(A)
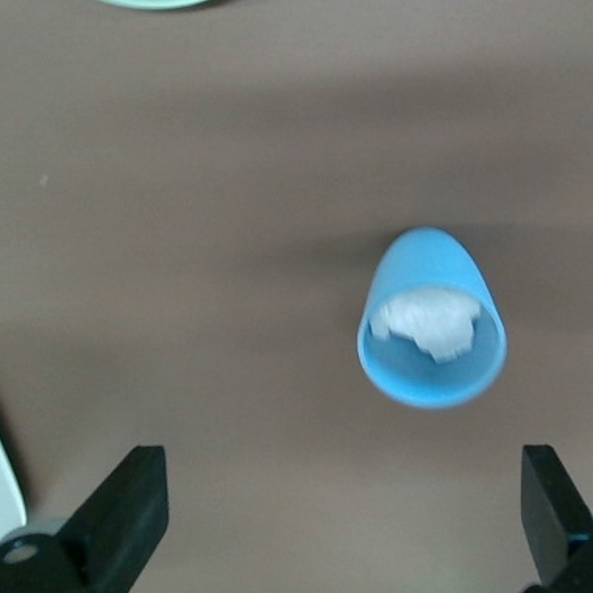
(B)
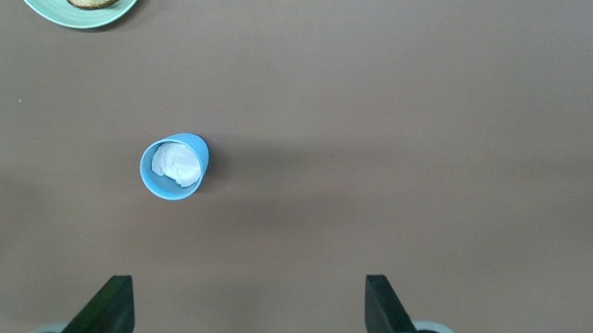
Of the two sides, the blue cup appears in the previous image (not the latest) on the right.
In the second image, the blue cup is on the left.
